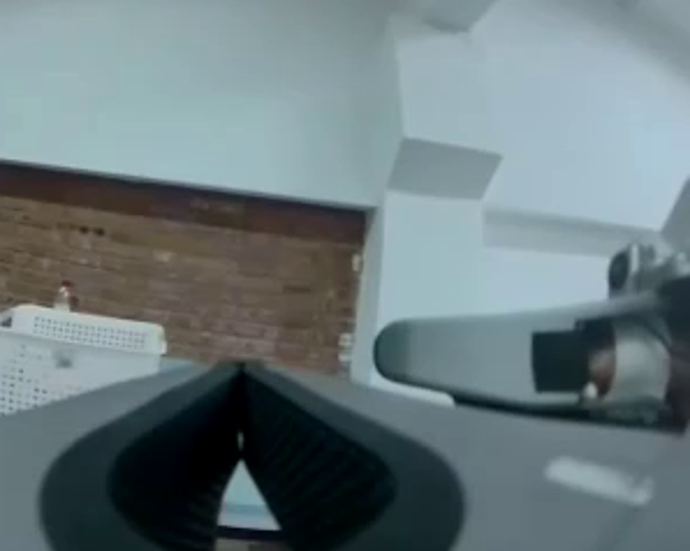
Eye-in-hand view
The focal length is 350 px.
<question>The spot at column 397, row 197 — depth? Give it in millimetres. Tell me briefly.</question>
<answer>Along the camera's viewing axis, the spot at column 397, row 197 is 1306 millimetres out.</answer>
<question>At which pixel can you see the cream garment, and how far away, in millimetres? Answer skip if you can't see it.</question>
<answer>skip</answer>
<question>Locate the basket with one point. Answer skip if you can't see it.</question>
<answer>column 65, row 360</answer>
